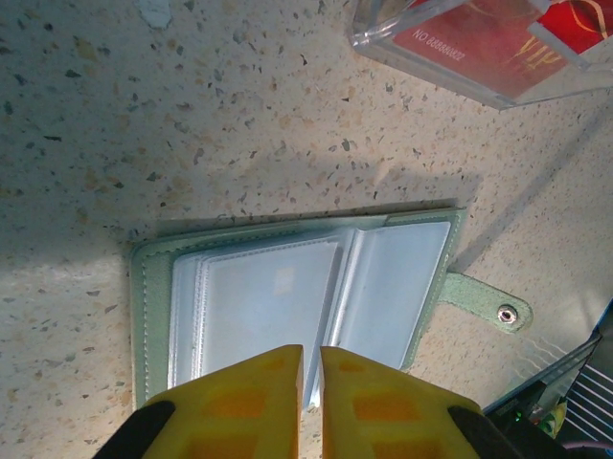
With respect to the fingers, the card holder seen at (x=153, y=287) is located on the left.
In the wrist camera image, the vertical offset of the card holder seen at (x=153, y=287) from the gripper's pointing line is 9mm up.
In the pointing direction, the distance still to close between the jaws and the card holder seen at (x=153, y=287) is 20mm.
